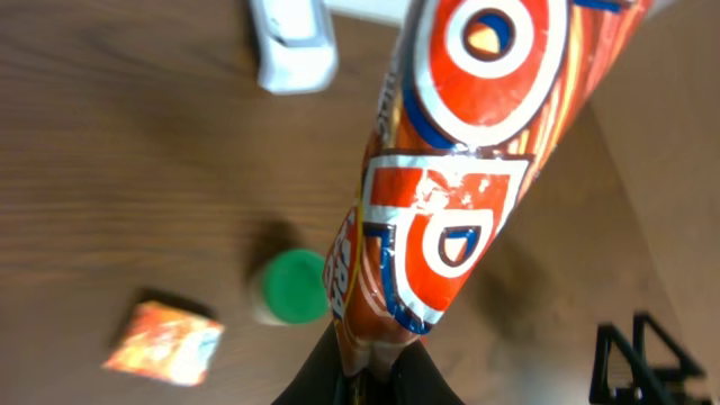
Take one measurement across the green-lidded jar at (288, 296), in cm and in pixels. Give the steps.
True size ≈ 6.2 cm
Edges: (284, 252), (292, 324)
Apparent size = √((292 − 284)² + (324 − 252)²) = 72 px
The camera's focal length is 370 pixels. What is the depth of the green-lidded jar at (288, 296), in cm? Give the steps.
Distance from the camera = focal length × true size / apparent size = 370 × 6.2 / 72 = 31.9 cm
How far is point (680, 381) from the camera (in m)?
0.385
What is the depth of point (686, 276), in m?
0.756
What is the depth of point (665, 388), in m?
0.354
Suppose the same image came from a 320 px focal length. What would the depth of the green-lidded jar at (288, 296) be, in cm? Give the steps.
Distance from the camera = focal length × true size / apparent size = 320 × 6.2 / 72 = 27.6 cm
